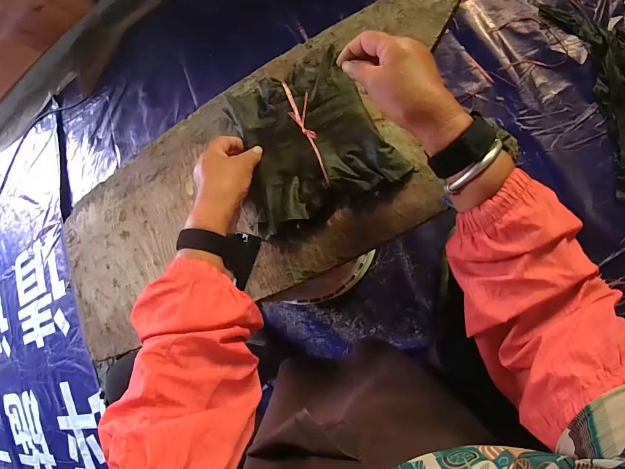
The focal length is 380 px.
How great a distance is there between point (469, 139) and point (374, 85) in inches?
3.65

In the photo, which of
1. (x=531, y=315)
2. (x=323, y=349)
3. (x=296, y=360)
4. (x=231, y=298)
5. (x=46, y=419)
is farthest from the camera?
(x=46, y=419)

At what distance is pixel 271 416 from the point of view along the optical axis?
0.433 metres

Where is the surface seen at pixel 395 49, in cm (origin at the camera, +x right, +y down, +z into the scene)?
(7.4, -15.3, 28.6)

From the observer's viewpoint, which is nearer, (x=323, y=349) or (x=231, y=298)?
(x=231, y=298)

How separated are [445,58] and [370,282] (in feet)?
1.793

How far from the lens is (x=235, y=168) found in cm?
40.3

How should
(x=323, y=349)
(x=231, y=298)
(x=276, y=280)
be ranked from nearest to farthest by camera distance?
1. (x=231, y=298)
2. (x=276, y=280)
3. (x=323, y=349)

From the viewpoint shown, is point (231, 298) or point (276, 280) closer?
point (231, 298)

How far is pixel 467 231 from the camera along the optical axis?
30.2 cm

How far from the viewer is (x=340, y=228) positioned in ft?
1.441

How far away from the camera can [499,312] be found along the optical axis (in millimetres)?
274

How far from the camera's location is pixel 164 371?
0.275 metres

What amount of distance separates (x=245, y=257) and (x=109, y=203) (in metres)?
0.312

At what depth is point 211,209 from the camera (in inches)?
14.33

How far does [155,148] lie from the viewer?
0.550 m

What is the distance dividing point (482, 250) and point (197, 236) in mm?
266

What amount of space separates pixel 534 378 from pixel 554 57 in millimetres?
832

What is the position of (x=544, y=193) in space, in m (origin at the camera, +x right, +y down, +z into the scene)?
(0.200, -0.029, 0.278)

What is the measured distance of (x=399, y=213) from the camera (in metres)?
0.417

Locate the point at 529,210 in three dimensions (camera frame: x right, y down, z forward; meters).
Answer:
(0.171, -0.014, 0.261)

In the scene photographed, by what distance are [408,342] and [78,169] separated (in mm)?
1261
